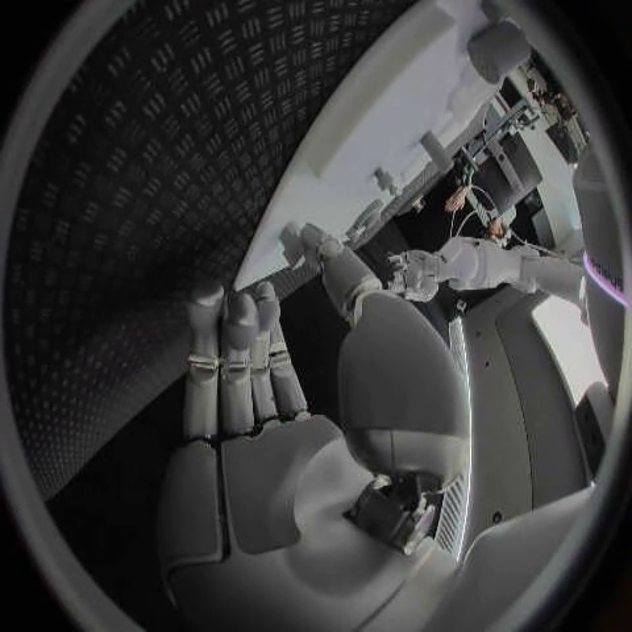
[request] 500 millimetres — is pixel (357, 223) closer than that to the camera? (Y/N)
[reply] Y.
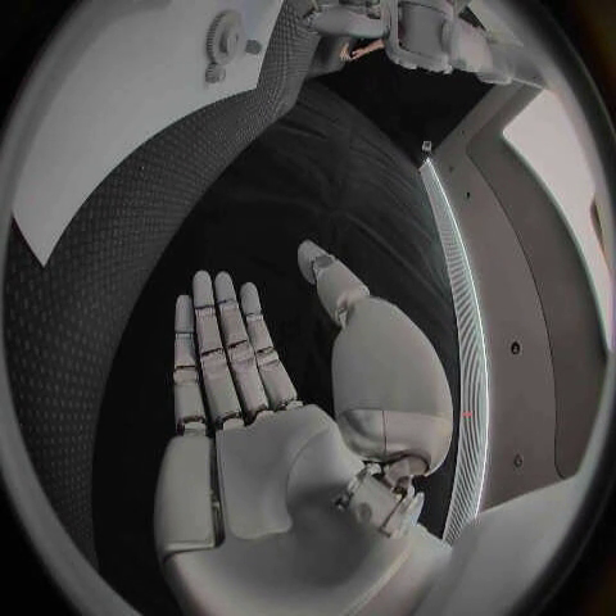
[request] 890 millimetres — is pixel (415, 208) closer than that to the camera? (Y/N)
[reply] N.
